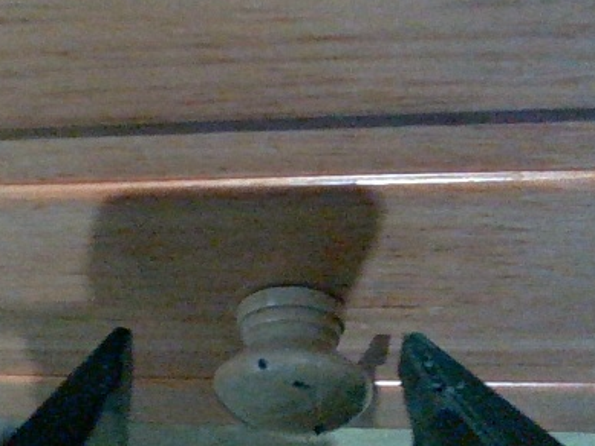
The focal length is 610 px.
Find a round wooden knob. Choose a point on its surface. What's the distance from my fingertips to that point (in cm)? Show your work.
Where the fingertips would meet: at (262, 354), depth ≈ 10.2 cm
Round wooden knob: at (294, 367), depth ≈ 9.0 cm
Forward = object depth - fingertip depth = 9.0 - 10.2 = -1.2 cm
Right of the fingertips ≈ 0.4 cm
Down from the fingertips ≈ -0.1 cm
Distance = √(forward² + right² + down²) = √((-1.2)² + 0.4² + (-0.1)²) = 1.3 cm
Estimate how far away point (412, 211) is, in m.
0.09
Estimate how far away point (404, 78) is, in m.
0.07
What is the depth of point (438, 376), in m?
0.09
